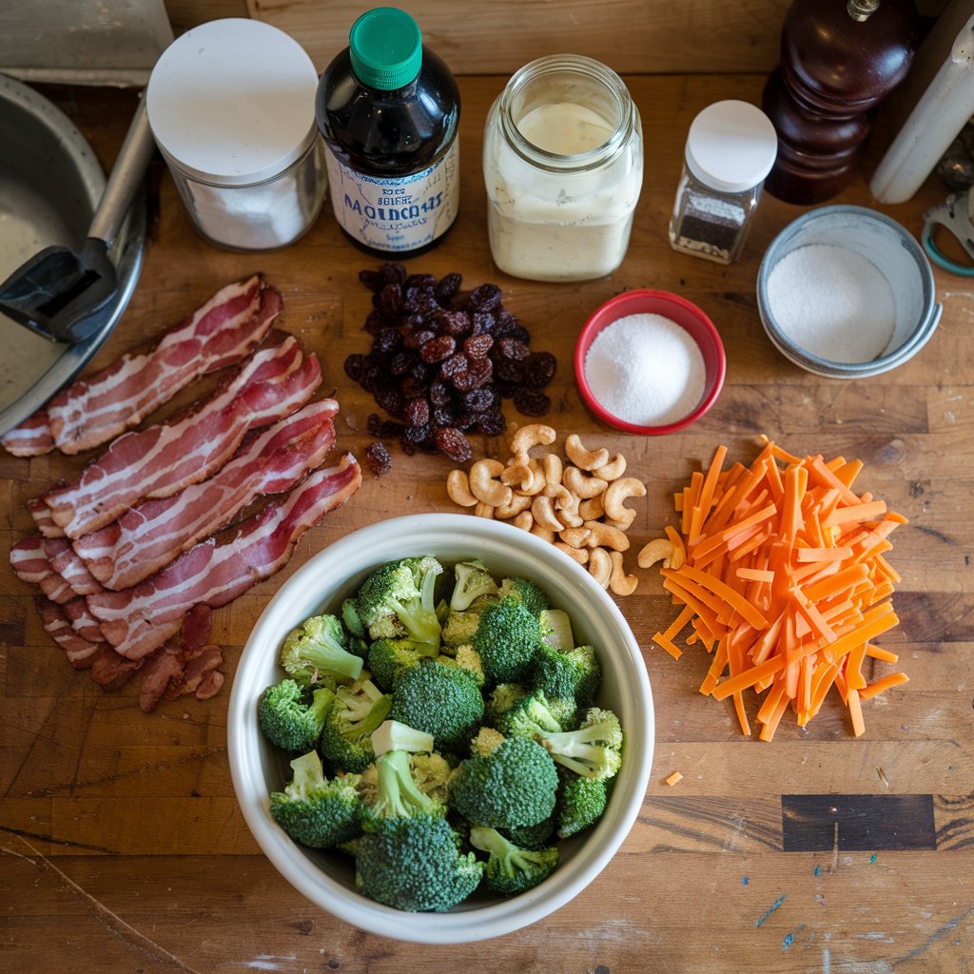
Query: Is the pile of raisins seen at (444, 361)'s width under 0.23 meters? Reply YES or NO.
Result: YES
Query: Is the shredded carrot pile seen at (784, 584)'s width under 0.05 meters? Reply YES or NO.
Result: NO
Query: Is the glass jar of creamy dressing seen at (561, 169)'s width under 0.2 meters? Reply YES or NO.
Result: YES
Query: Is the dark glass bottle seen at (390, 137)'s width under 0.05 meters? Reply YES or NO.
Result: NO
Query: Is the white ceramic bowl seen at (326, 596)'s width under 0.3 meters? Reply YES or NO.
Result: YES
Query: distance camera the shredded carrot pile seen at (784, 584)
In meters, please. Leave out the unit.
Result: 0.805
